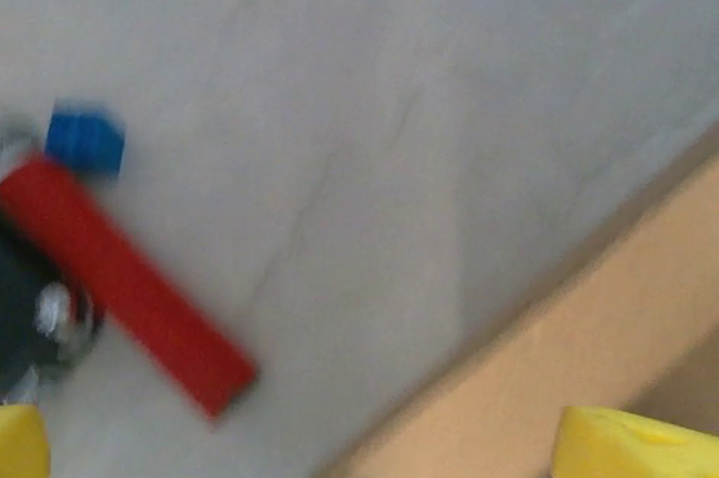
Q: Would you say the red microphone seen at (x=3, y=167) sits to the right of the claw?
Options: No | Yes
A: No
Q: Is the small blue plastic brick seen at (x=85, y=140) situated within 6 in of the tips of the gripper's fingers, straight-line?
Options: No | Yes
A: No
